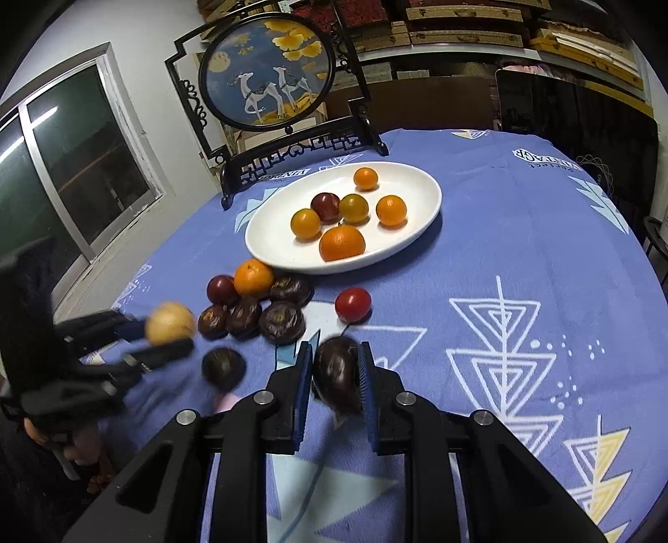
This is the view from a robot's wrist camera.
1. Order pixel x=162, y=156 and pixel x=414, y=409 by distance to the camera: which is closest? Tell me briefly.
Should be pixel x=414, y=409.
2. Estimate how far pixel x=522, y=142 lies from pixel x=327, y=356 in the physical scene. (Unit: cm) Tell me briefly.
That's roughly 63.5 cm.
3. Along the viewing direction, how far away is pixel x=155, y=183? (Unit: cm) Tell me briefly.
Close to 111.4 cm.
4. How far into the scene is pixel x=224, y=261, counting from the camera? (Unit: cm) Tell me briefly.
Roughly 35.6 cm from the viewpoint.
5. Checking: how far is pixel x=155, y=183 from pixel x=268, y=487? (Unit: cm) Tell me briefly.
About 156.0 cm, straight-line.
6. the depth at pixel x=268, y=487? (Unit: cm) Tell me briefly.
Pixel x=268, y=487 sits about 13.0 cm away.
7. What's the depth of pixel x=327, y=356 in this frame? (Unit: cm) Tell me briefly.
Estimated at 12.0 cm.
